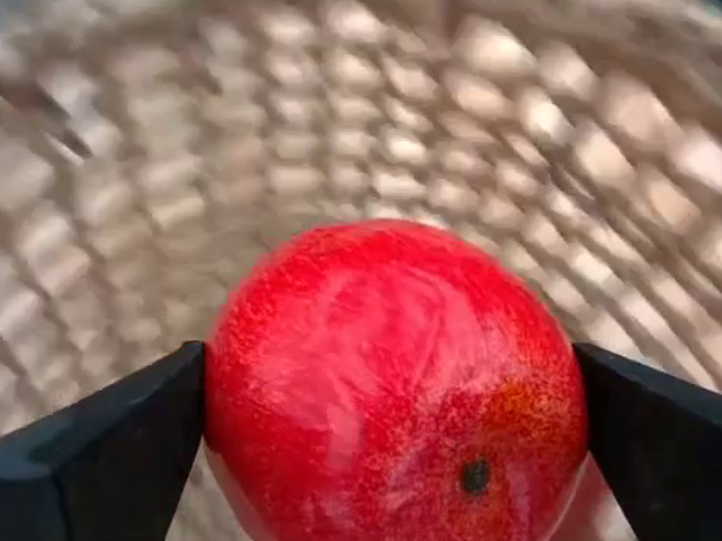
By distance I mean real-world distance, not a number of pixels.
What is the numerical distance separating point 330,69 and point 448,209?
3.49 inches

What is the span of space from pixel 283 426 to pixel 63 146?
13.9cm

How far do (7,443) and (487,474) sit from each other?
7.0 cm

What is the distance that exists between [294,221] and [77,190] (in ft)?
0.326

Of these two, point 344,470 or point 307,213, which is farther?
point 307,213

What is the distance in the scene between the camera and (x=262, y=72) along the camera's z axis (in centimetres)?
17.2

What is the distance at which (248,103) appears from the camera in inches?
7.37

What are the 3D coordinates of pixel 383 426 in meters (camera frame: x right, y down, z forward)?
(0.003, 0.024, 0.077)

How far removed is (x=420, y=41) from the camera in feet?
0.493

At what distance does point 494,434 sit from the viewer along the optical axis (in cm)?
8.2

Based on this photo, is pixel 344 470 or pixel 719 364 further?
pixel 719 364

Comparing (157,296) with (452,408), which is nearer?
(452,408)

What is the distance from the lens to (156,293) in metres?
0.254

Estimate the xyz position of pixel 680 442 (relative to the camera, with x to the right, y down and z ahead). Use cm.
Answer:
(4.8, 2.6, 7.7)

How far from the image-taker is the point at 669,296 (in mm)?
186

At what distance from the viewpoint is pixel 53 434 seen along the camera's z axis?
0.064 meters

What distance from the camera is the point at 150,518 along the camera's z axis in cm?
8.0
